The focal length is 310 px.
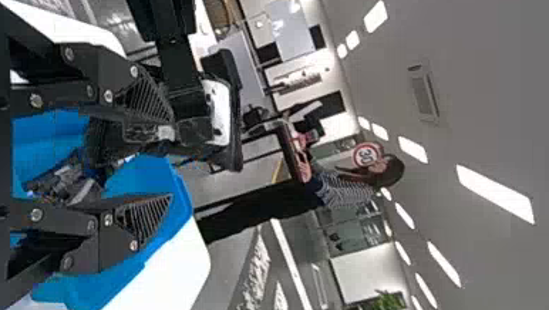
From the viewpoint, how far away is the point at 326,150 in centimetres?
663.8

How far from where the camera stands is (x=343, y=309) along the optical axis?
670.3 cm

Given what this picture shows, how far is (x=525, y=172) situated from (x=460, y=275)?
2.276m

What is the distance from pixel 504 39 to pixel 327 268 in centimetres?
555.0

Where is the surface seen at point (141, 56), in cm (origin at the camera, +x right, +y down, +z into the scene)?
(-104.6, -77.8, 240.5)

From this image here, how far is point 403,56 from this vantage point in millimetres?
4228

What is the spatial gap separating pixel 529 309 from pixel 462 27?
2.938 m

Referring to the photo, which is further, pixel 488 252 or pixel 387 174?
pixel 488 252

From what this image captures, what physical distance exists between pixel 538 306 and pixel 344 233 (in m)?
3.966

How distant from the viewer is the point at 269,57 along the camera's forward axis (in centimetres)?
606.0

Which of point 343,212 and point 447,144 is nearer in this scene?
point 447,144

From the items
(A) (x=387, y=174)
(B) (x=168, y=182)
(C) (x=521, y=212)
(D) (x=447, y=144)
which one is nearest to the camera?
(B) (x=168, y=182)

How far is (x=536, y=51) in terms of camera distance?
2.348 metres

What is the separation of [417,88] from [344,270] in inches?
170.47

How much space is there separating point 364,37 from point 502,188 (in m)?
3.315

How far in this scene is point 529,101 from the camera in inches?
98.97

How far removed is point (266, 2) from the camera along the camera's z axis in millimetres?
6065

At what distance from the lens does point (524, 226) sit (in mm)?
2932

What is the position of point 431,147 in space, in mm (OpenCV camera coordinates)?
(2122, -105, 4186)

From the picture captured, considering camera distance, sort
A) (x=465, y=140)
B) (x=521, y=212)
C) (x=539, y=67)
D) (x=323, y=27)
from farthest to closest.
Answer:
1. (x=323, y=27)
2. (x=465, y=140)
3. (x=521, y=212)
4. (x=539, y=67)

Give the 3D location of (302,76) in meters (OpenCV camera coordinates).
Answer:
(0.580, -1.660, 6.512)

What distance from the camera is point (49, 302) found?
12.54 inches

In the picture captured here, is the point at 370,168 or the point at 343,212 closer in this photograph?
the point at 370,168
